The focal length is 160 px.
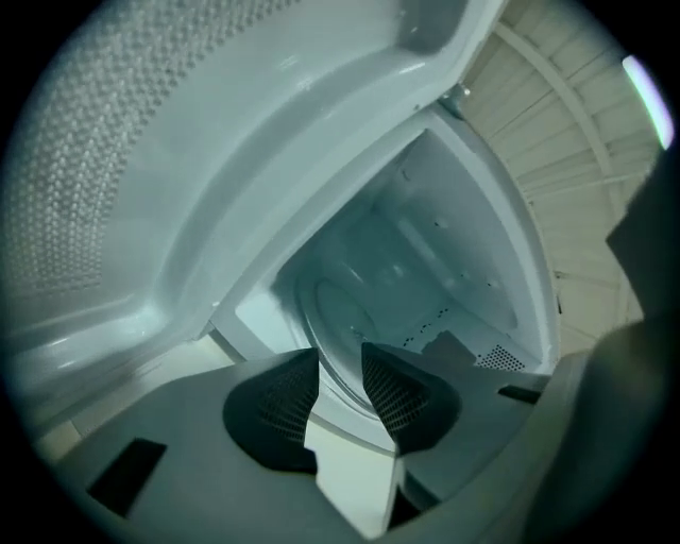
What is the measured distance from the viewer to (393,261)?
0.341m

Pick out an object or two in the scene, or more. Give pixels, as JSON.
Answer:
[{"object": "turntable plate", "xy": [353, 304]}]

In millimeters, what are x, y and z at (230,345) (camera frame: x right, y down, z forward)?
(-94, 62, 112)

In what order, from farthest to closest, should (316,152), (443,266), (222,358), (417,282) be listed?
1. (417,282)
2. (443,266)
3. (222,358)
4. (316,152)

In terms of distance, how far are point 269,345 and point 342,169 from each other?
0.433ft

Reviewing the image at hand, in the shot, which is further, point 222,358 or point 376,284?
point 376,284

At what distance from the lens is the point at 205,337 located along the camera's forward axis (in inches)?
4.02

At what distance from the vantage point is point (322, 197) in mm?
78

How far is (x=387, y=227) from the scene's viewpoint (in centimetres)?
32.7

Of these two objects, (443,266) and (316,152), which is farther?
(443,266)

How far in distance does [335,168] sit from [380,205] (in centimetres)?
23.7

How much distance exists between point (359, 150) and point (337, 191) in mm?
24

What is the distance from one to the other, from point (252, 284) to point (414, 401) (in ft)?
0.339

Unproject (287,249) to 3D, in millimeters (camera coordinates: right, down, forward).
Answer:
(-32, -14, 91)

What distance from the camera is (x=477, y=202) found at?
91mm

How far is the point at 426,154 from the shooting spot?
0.091 m

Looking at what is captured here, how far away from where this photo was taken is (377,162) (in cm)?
8.1

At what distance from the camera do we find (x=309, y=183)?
2.55 inches
